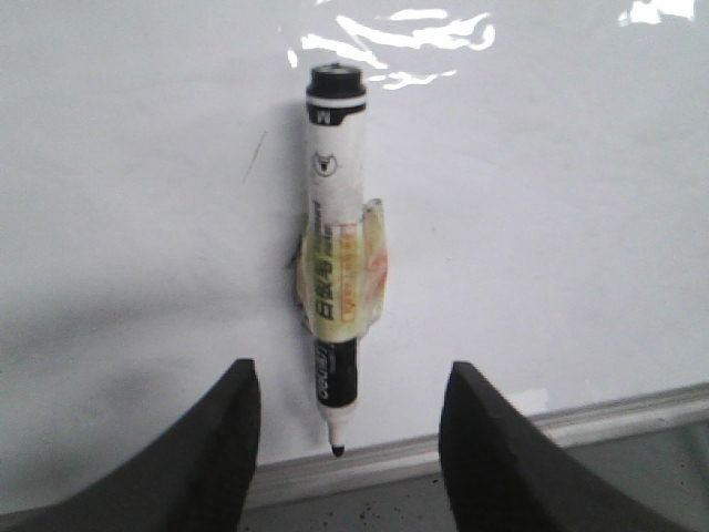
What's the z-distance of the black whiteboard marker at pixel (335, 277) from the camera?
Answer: 0.159 m.
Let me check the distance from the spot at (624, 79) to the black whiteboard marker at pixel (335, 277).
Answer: 0.111 m.
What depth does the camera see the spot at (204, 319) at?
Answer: 0.186 m.
